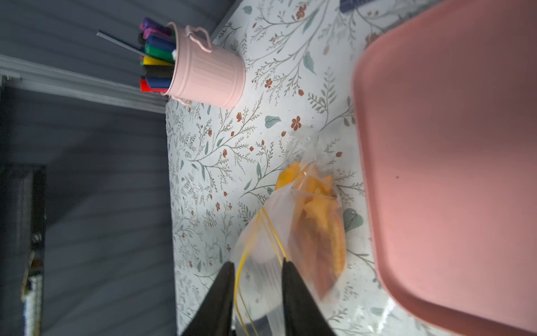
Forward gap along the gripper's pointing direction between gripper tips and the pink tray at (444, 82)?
The pink tray at (444, 82): 93 mm.
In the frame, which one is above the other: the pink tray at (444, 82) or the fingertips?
In the frame, the pink tray at (444, 82) is above the fingertips.
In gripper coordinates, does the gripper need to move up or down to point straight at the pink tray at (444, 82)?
You'd move up.
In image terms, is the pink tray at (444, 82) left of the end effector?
Nope
